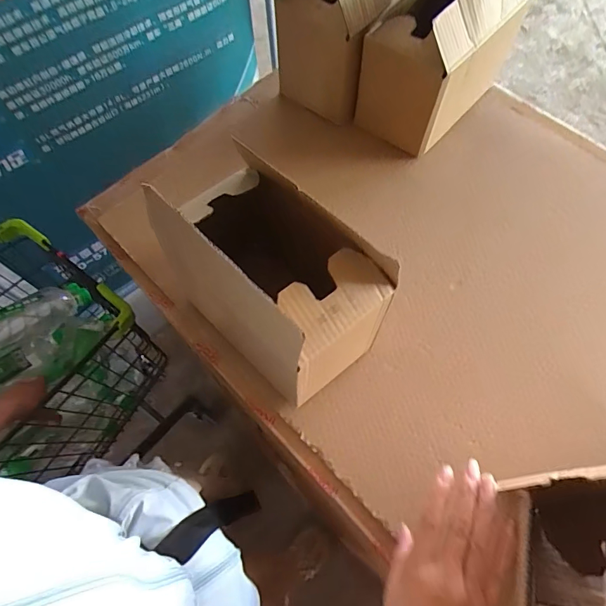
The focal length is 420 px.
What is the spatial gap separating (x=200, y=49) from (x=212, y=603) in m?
1.04

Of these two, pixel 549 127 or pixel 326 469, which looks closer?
pixel 326 469

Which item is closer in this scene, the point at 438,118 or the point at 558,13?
the point at 438,118

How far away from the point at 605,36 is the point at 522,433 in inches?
86.32

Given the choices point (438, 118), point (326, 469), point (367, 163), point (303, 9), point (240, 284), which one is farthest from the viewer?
point (367, 163)

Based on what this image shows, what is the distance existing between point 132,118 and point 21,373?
1.994 feet

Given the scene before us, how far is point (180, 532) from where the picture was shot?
40.6 centimetres

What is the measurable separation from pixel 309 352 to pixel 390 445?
0.665 ft

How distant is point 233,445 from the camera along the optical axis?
49.85 inches

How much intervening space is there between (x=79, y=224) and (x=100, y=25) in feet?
1.40

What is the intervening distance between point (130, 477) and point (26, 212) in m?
0.74

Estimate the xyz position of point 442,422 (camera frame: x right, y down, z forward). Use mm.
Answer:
(174, 149, 522)

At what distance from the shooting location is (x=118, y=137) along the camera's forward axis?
0.99 meters

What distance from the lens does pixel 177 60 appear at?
959 millimetres

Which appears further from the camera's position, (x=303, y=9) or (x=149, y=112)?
(x=149, y=112)

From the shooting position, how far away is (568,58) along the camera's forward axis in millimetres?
1793

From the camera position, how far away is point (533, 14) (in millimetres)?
1958

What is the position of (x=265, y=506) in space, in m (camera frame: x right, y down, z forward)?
(-0.105, 0.576, 1.185)

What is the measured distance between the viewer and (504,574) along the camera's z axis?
0.30m

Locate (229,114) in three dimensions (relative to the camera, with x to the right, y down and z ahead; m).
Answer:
(-0.128, -0.330, 0.733)

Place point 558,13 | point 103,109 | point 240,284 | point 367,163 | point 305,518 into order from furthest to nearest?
point 558,13
point 305,518
point 103,109
point 367,163
point 240,284

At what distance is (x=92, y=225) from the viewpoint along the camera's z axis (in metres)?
0.67

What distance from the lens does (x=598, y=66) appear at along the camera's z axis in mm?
1786
